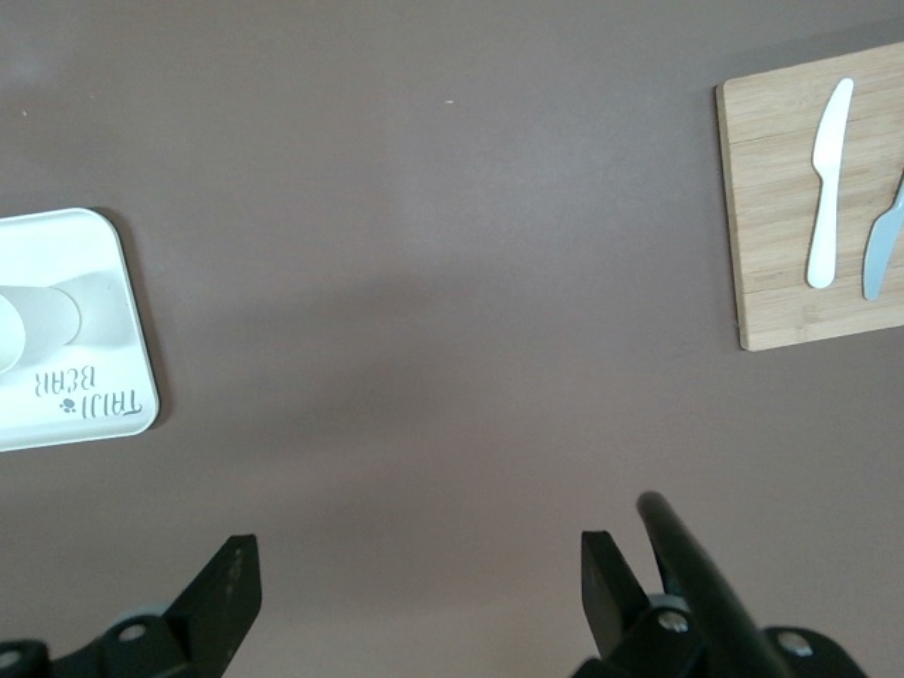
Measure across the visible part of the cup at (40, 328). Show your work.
Real size ~ 6.5 cm
Edges: (40, 287), (40, 359)
Size in the image = 359 - 287 = 72 px
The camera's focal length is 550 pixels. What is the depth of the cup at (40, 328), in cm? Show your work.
Depth = focal length * real size / size in the image = 550 * 6.5 / 72 = 49.7 cm
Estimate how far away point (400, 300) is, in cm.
51.3
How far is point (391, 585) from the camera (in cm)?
57.2
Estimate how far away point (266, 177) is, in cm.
49.4
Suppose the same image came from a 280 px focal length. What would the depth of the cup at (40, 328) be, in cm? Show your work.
Depth = focal length * real size / size in the image = 280 * 6.5 / 72 = 25.3 cm
